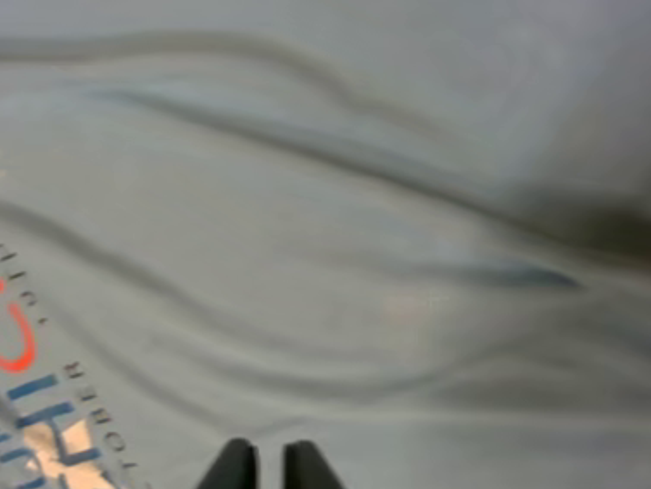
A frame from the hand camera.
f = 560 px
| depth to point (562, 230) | 22.0cm. |
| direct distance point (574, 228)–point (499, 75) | 6.3cm. |
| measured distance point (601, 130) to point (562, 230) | 3.8cm. |
